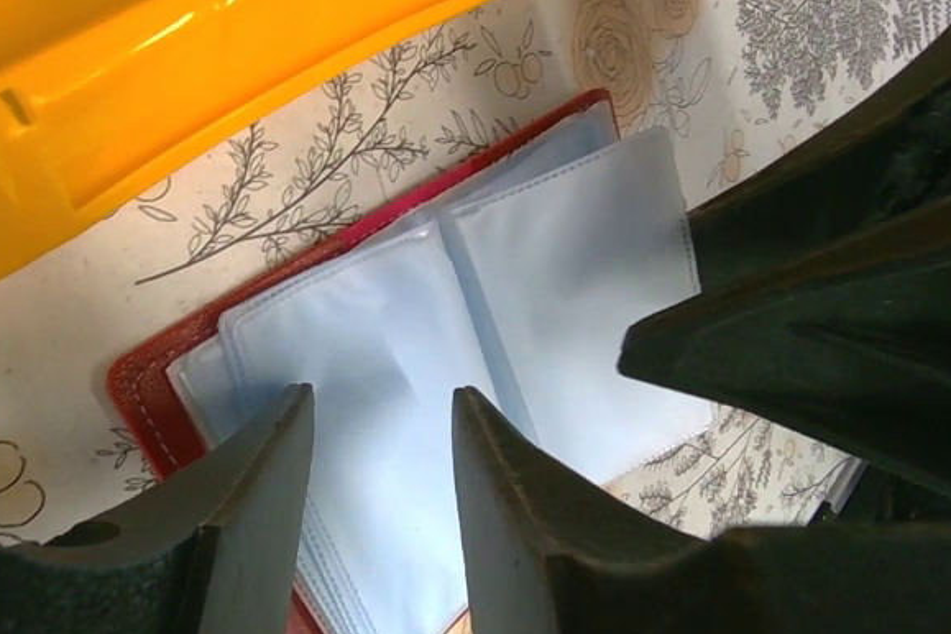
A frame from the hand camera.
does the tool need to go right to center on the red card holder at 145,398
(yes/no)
No
